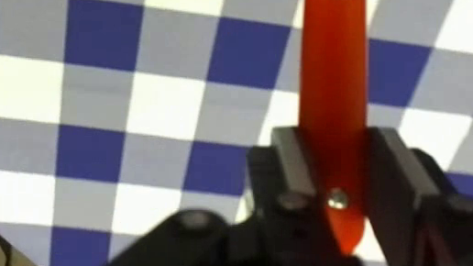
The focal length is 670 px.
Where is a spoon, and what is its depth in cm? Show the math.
Position in the image: (334, 16)
Endpoints: (303, 9), (365, 11)
Size in the image = √((365 - 303)² + (11 - 9)²) = 62 px
Actual size ≈ 1.5 cm
Distance = focal length × actual size / size in the image = 670 × 1.5 / 62 = 16.2 cm
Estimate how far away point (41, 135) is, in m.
0.414
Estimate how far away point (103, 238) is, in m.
0.465
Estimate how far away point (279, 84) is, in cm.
39.0
